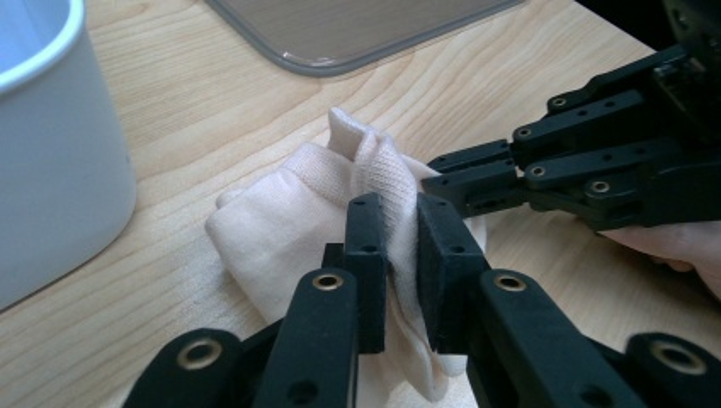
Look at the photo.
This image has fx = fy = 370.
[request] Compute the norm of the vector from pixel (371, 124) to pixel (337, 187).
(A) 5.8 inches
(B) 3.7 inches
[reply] B
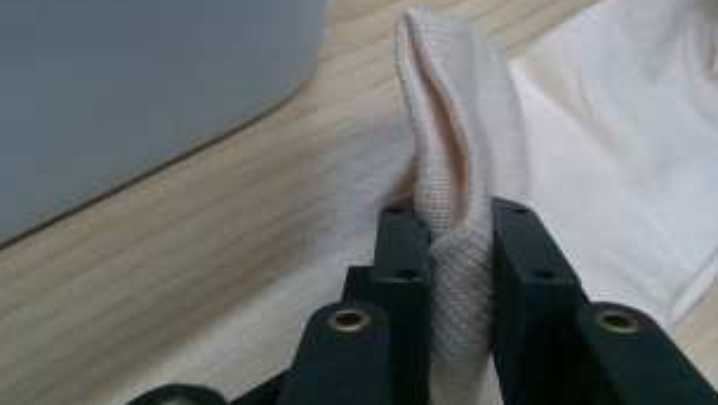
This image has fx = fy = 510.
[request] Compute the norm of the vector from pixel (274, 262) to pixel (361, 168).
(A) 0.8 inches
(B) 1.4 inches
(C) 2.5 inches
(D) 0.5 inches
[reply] B
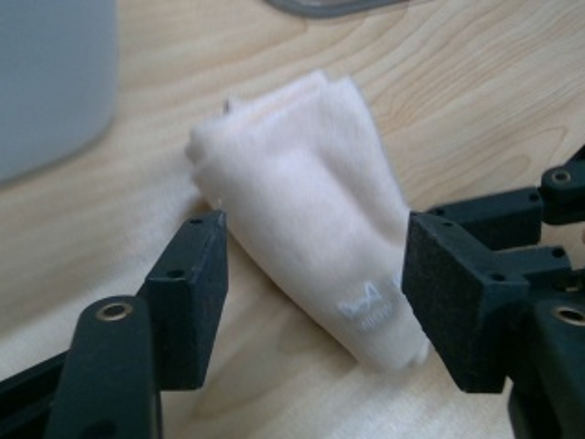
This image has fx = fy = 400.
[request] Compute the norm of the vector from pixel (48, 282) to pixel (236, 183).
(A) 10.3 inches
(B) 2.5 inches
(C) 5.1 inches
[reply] B
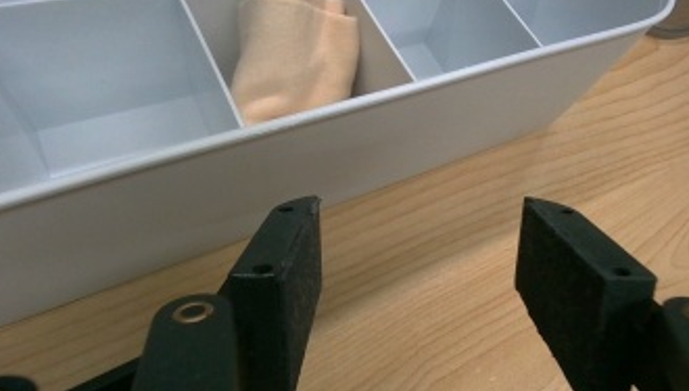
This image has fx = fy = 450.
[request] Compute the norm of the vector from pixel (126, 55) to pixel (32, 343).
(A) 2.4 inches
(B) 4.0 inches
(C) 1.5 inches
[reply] B
